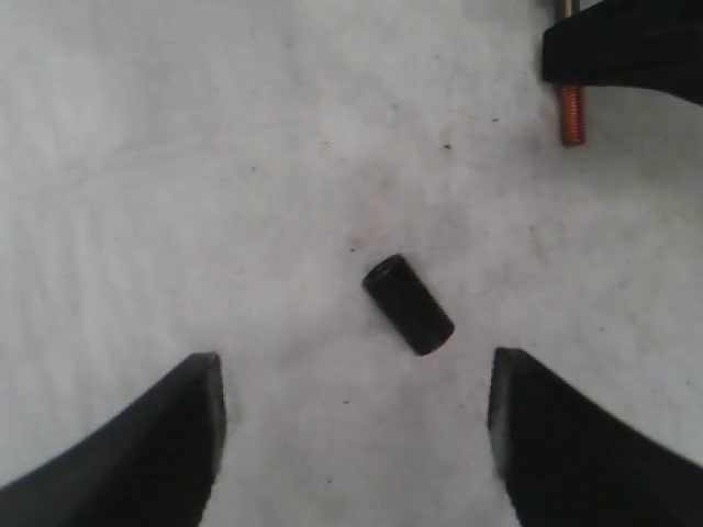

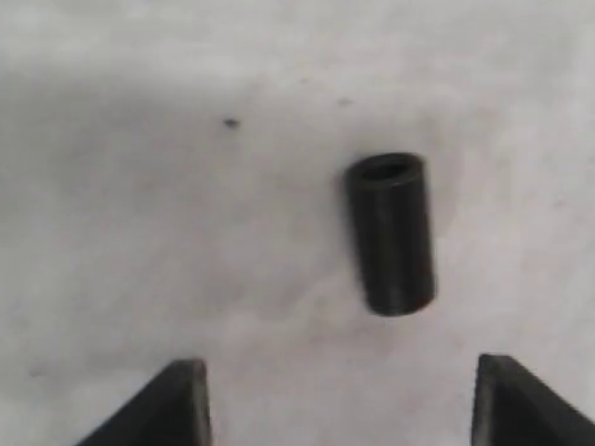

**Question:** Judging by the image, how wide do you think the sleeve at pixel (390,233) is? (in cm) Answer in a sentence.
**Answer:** The real-world width of the sleeve at pixel (390,233) is close to 1.8 cm.

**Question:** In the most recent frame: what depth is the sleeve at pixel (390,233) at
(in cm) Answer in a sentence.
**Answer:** In camera coordinates, the sleeve at pixel (390,233) has a depth of 13.5 cm.

